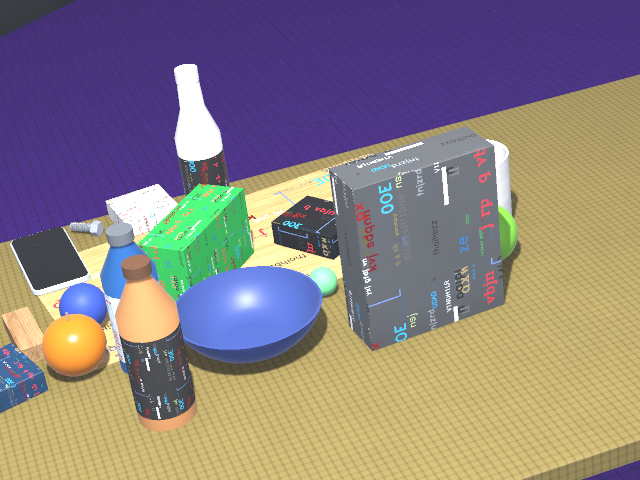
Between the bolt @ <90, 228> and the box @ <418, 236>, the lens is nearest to the box.
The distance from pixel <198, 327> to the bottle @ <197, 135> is 0.28 meters.
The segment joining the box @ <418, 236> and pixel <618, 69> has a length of 2.69 meters.
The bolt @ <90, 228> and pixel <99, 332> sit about 0.33 meters from each other.
